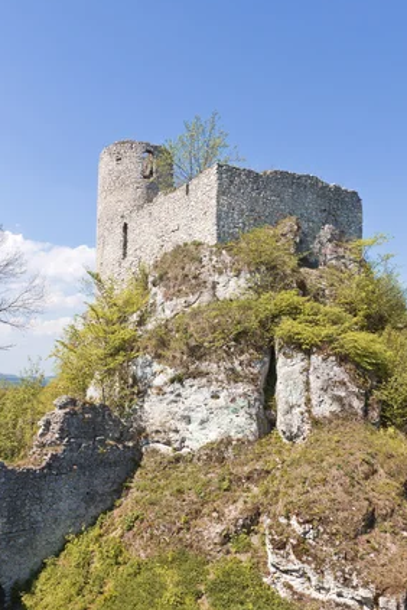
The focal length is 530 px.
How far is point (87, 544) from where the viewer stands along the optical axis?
16745mm

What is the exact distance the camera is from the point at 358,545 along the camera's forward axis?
45.8 feet

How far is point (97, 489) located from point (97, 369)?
491 centimetres

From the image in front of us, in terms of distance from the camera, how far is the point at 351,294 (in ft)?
68.3

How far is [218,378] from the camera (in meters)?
18.7

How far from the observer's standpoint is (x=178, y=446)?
735 inches

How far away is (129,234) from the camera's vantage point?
87.9 ft

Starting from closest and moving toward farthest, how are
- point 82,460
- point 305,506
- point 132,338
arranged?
1. point 305,506
2. point 82,460
3. point 132,338

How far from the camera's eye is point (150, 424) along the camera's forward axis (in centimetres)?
1935

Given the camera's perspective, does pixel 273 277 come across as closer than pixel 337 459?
No

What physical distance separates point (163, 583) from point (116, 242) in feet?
56.7

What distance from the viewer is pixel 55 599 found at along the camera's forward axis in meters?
15.1

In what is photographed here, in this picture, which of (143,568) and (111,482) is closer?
(143,568)

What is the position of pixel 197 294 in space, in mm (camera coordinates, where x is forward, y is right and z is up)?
(21326, -272, 384)

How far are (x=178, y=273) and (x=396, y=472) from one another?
37.0 feet

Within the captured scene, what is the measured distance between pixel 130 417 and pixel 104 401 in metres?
1.50

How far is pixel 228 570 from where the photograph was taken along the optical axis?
1463 centimetres

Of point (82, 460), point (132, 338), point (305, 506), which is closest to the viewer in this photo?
point (305, 506)

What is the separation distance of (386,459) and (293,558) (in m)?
4.36

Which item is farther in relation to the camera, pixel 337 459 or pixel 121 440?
pixel 121 440

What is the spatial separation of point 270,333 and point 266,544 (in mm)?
7394

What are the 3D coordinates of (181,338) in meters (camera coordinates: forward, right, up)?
(19.80, -0.85, -1.26)

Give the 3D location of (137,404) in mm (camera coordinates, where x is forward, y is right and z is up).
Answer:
(19833, -2509, -3807)
